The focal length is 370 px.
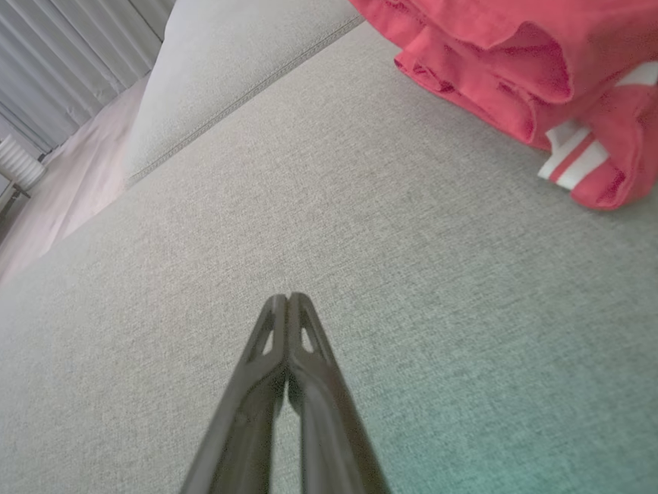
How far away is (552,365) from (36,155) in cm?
453.3

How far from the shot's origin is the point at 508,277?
14.7 cm

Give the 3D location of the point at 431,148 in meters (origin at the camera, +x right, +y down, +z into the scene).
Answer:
(0.052, -0.050, 0.204)

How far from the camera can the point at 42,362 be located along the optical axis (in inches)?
9.62

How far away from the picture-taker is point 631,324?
123 mm

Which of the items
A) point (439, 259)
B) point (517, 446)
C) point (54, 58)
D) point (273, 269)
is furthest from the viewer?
point (54, 58)

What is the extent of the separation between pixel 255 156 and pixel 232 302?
5.20 inches

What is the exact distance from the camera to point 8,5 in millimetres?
2736

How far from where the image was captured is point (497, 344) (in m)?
0.14

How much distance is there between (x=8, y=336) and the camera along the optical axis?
301 mm

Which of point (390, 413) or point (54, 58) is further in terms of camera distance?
point (54, 58)

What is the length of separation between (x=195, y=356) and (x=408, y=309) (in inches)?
4.34

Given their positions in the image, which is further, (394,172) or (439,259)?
(394,172)

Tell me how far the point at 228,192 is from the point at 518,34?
192mm

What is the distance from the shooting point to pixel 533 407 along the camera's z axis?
0.12 metres

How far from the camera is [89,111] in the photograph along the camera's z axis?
3360 millimetres

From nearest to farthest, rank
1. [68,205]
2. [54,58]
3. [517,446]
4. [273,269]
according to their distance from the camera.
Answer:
[517,446] → [273,269] → [68,205] → [54,58]

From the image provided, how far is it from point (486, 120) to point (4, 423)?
351 millimetres

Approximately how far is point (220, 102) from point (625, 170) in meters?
0.53

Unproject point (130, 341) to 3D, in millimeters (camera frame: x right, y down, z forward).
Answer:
(-121, 58, 212)

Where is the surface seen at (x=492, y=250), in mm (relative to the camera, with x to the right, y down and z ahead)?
(64, 2, 156)

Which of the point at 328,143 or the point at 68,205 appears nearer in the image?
the point at 328,143

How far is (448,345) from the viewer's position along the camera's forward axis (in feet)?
0.46
